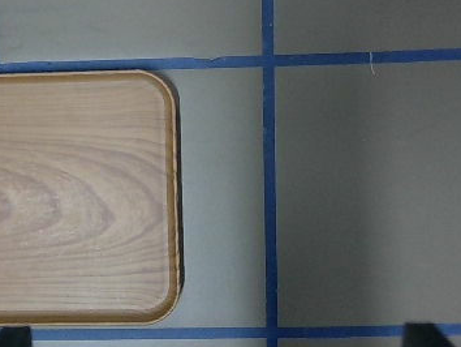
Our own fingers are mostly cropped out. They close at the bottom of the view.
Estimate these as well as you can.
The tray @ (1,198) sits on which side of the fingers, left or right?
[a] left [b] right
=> a
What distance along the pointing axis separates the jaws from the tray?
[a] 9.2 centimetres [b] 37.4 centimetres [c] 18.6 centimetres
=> b
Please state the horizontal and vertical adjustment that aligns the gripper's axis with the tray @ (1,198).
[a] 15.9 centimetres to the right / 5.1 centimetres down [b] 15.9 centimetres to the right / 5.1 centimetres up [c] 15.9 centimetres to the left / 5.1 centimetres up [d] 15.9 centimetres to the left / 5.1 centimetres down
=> d
